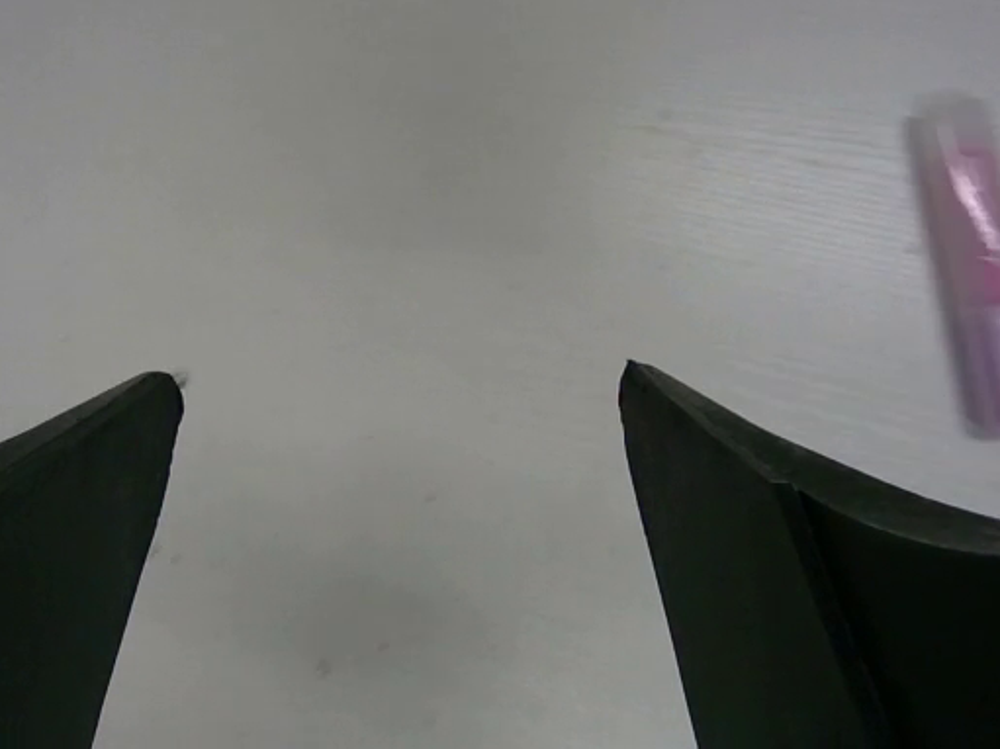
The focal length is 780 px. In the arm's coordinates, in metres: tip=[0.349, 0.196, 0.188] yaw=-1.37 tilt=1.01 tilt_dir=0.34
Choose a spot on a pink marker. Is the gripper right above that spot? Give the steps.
Pink marker: at (989, 300)
Where the gripper would land: (502, 383)
Gap right in the image ≈ 0.170 m
Gap up in the image ≈ 0.026 m
Image right, in the arm's axes = (cos(yaw), sin(yaw)) = (cos(-1.37), sin(-1.37)) = (0.199, -0.980)
Image up, in the arm's axes = (-sin(yaw), cos(yaw)) = (0.980, 0.199)
Move = gap right × image right + gap up × image up = 0.170 × (0.199, -0.980) + 0.026 × (0.980, 0.199) = (0.059, -0.161) m
New position = tip + move = (0.349, 0.196) + (0.059, -0.161) = (0.408, 0.035) m
Length of the move = √(0.059² + (-0.161)²) = 0.171 m
Lined up (within 0.02 m)? 0.171 ≥ 0.02, so no
